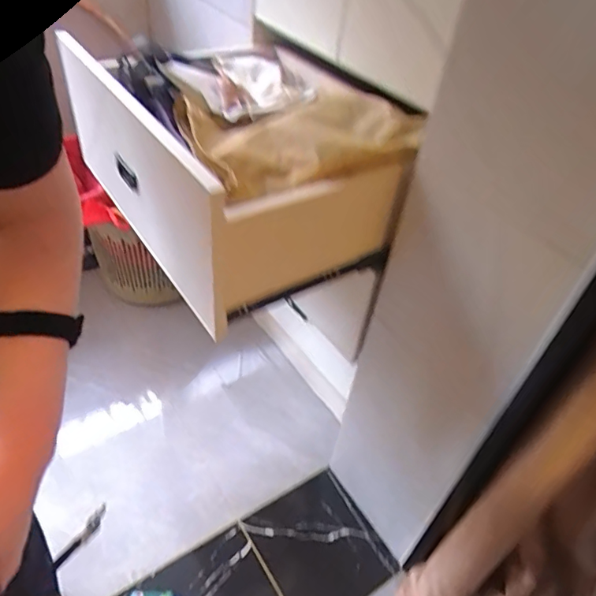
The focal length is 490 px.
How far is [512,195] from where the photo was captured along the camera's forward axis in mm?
525

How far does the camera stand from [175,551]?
1.122 meters

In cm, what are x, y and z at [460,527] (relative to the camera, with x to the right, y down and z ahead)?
(31.5, 44.6, 95.4)

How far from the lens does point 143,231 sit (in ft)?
2.848

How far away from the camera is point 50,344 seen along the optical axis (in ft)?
1.352

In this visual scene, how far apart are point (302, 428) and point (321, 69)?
3.093 ft

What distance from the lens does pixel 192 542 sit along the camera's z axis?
1.141 meters

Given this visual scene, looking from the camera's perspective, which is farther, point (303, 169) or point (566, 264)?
point (303, 169)

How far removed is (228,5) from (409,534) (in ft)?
4.409

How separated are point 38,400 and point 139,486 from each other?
921 millimetres

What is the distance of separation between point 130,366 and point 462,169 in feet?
3.859

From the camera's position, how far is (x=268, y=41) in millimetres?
1179

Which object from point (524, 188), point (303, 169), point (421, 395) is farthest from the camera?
point (421, 395)

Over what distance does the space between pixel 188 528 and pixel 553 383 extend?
2.912ft

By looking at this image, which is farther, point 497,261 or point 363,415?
point 363,415

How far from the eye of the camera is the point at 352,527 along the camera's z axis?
119.0 cm

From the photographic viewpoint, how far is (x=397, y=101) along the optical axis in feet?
2.780

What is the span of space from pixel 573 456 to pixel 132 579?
91.4 centimetres

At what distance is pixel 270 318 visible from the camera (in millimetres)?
1633

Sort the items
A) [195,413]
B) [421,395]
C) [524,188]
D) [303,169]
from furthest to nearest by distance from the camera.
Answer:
[195,413]
[421,395]
[303,169]
[524,188]

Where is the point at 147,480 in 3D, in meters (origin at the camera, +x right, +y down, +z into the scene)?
(-0.379, 0.461, 1.241)

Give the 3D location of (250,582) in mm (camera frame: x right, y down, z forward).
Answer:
(-107, 637, 1098)

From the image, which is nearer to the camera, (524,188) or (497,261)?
(524,188)
